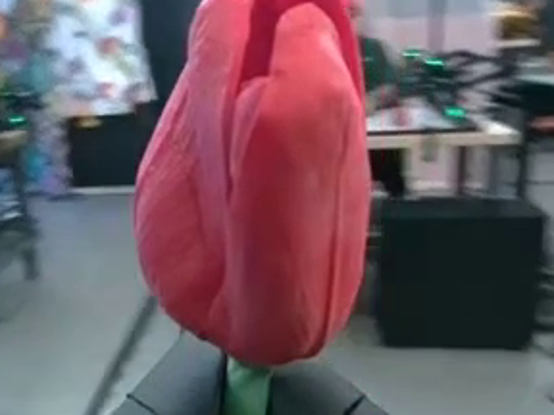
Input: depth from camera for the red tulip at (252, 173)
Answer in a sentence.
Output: The estimated depth of the red tulip at (252, 173) from the camera is 0.2 feet.
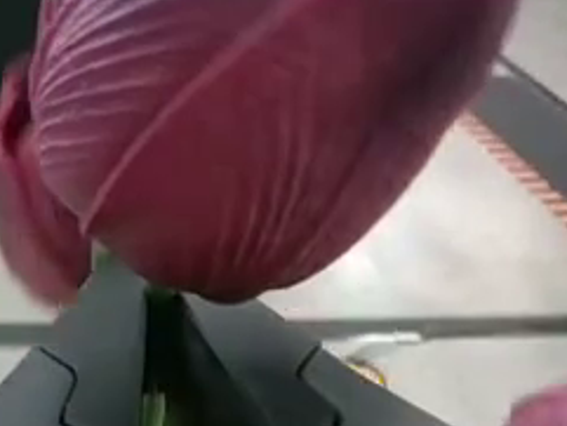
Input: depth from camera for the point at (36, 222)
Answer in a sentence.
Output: The estimated depth of the point at (36, 222) from the camera is 0.4 feet.
